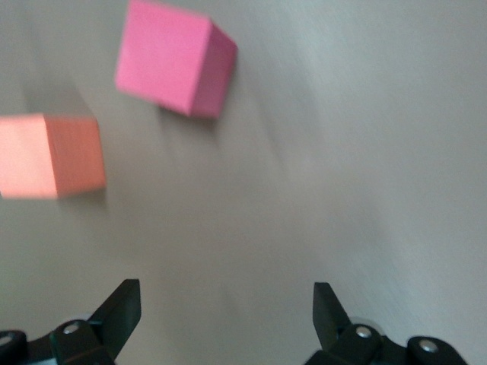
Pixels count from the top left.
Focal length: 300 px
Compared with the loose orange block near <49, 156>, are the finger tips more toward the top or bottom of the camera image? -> bottom
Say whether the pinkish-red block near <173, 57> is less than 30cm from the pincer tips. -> yes
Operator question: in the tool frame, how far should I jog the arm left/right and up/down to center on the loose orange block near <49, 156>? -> left 14.6cm / up 7.9cm
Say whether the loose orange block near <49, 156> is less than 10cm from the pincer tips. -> no
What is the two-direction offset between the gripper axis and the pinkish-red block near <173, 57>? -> left 3.7cm / up 14.4cm
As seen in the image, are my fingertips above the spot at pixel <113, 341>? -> yes
